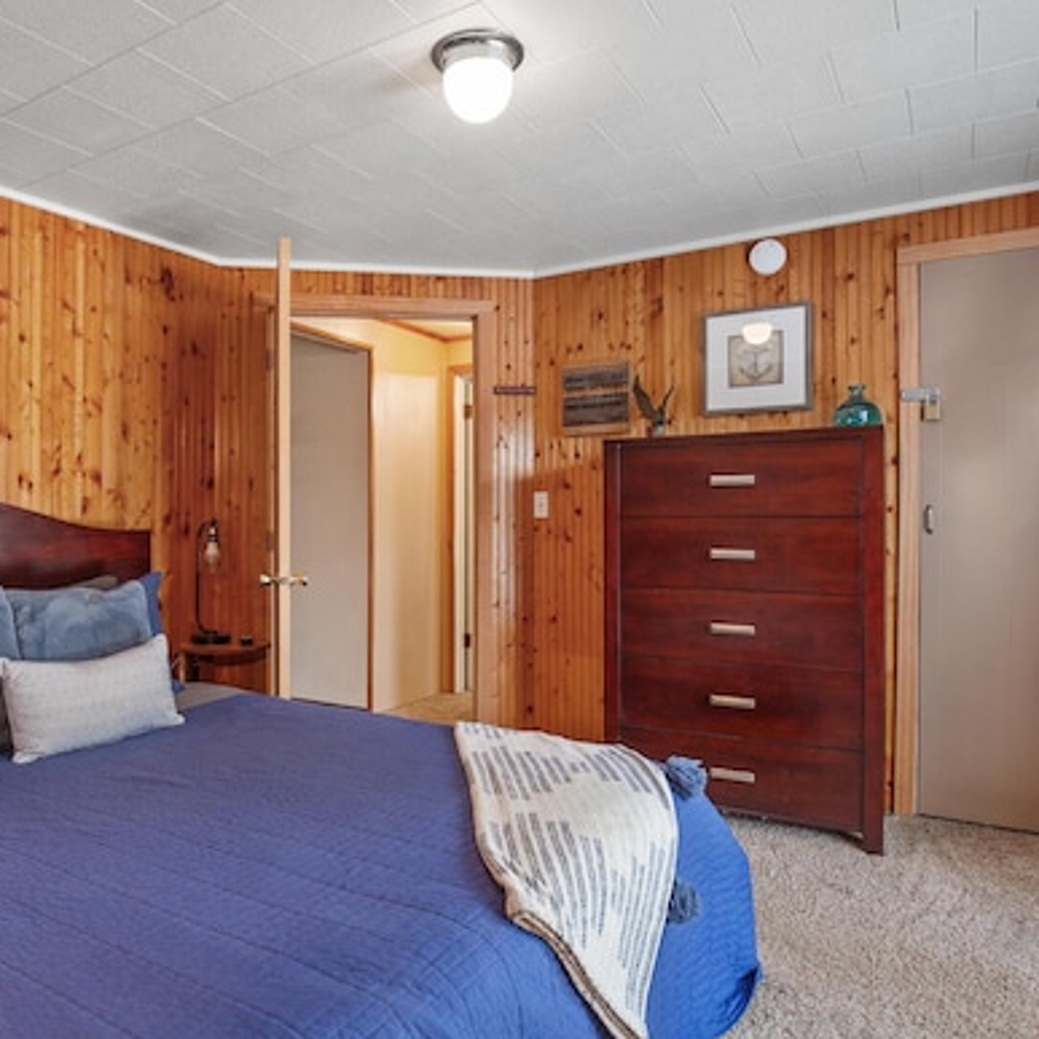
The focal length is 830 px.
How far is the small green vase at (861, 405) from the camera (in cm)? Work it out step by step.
Opposite edges: (832, 414), (883, 414)
True size ≈ 18.6 cm
Apparent size = 883 − 832 = 51 px
Depth = focal length × true size ÷ apparent size = 830 × 18.6 ÷ 51 = 302.7 cm
